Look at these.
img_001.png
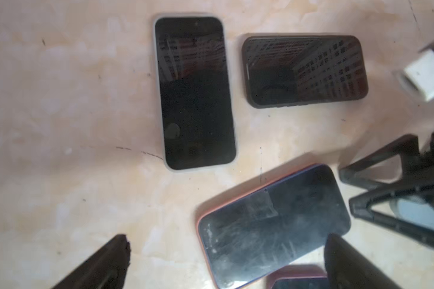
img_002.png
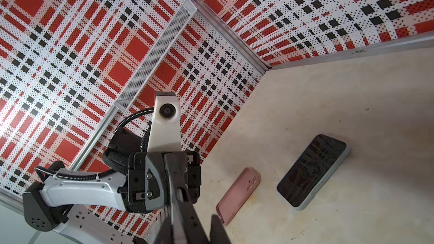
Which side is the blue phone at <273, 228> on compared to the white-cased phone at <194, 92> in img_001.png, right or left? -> Right
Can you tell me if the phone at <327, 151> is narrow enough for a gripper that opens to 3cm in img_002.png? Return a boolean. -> False
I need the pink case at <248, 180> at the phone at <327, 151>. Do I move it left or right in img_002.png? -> Right
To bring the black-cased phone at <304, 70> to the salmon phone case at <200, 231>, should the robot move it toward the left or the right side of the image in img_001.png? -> Left
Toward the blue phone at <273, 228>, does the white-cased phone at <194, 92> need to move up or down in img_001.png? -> Down
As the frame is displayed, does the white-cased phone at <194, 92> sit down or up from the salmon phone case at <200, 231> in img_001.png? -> Up
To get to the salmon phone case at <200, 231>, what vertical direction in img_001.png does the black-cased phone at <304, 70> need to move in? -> Down
